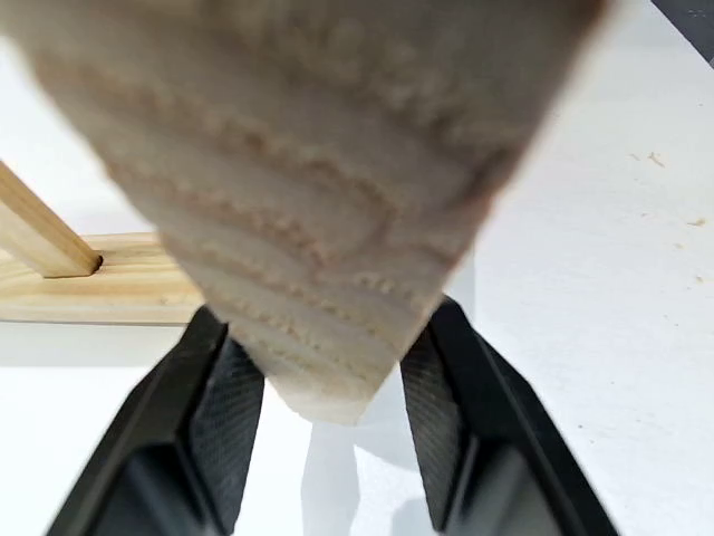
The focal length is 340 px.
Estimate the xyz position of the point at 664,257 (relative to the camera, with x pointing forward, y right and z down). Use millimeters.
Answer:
(152, 140, -11)

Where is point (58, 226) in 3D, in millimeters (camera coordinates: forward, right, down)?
(140, -123, -24)

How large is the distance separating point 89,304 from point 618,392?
21.8cm

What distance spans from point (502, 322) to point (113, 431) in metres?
0.14

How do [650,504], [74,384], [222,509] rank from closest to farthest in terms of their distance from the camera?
[222,509] < [650,504] < [74,384]

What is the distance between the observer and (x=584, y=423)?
4.73 inches

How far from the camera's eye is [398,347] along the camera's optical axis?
6.4cm

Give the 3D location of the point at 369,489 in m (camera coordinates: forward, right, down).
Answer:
(0.116, 0.005, 0.071)

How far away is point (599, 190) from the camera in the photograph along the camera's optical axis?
177mm

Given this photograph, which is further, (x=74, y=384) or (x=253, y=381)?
(x=74, y=384)

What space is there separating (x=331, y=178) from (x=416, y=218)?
0.01 m

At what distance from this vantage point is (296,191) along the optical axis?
0.137ft

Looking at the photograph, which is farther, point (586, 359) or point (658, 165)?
point (658, 165)

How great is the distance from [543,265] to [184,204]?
6.15 inches

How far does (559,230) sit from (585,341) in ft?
0.19

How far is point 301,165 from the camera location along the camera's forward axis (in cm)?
3.9

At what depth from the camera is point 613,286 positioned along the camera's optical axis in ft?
0.48

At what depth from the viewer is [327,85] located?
3.2 cm

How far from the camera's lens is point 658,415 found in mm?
119

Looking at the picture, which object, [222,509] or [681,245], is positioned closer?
[222,509]

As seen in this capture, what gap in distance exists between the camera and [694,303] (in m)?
0.14

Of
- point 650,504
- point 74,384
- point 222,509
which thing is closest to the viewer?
point 222,509
